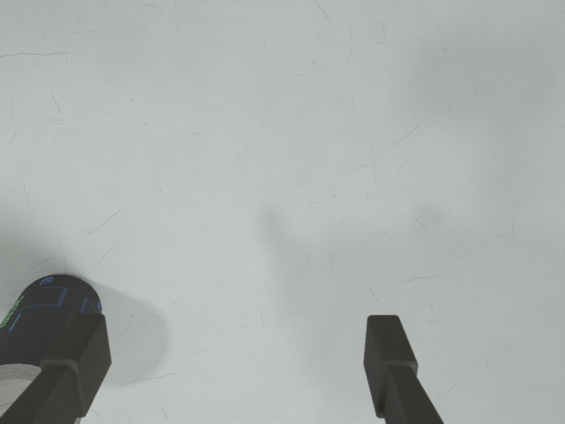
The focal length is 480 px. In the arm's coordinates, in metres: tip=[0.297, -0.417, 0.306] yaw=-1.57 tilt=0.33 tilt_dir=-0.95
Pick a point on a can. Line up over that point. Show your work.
Can: at (38, 329)
Going straight down, the gripper lands at: (175, 200)
Offset right in the picture ≈ -0.073 m
Offset up in the picture ≈ -0.046 m
Picture right, in the arm's axes = (cos(yaw), sin(yaw)) = (cos(-1.57), sin(-1.57)) = (0.001, -1.000)
Picture up, in the arm's axes = (-sin(yaw), cos(yaw)) = (1.000, 0.001)
Move = offset right × picture right + offset up × picture up = -0.073 × (0.001, -1.000) + (-0.046) × (1.000, 0.001) = (-0.046, 0.073) m
Target = tip + move = (0.297, -0.417) + (-0.046, 0.073) = (0.251, -0.344) m
Length of the move = √((-0.046)² + 0.073²) = 0.086 m
Lined up before the move (within 0.02 m)? 0.086 ≥ 0.02, so no
